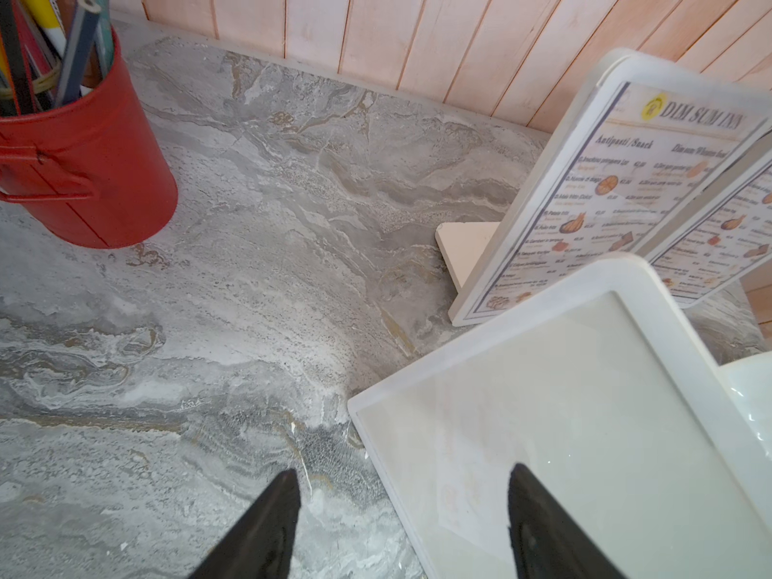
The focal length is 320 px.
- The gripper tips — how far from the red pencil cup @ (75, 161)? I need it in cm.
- 23.0cm
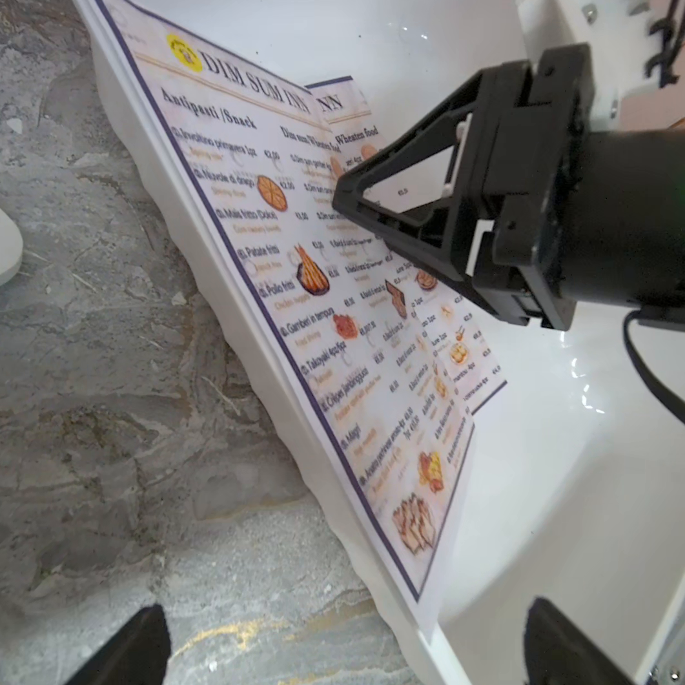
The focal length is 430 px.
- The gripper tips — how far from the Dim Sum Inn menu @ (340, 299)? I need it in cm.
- 11.5cm
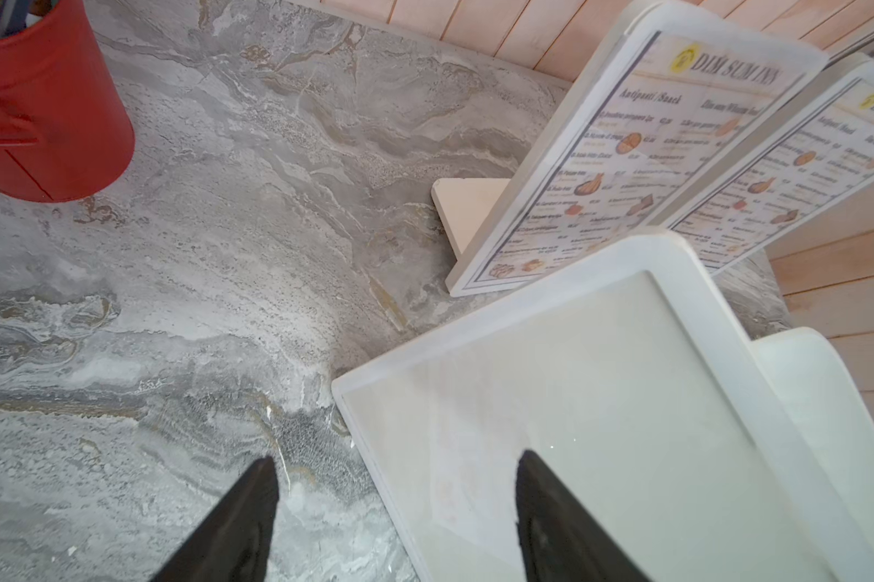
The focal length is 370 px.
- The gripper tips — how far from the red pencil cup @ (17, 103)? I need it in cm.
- 22.5cm
